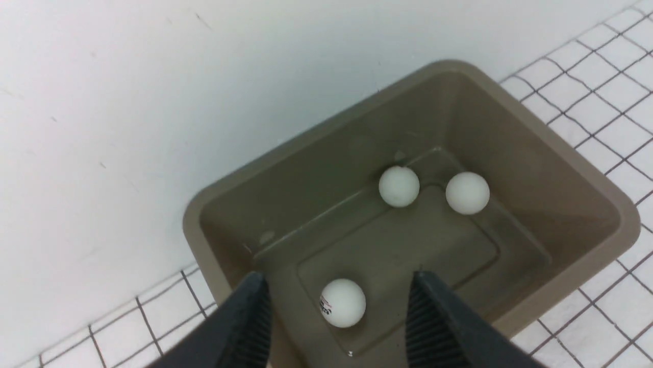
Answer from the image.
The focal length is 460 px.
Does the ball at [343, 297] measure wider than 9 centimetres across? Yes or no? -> no
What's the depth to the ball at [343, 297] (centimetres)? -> 38.2 centimetres
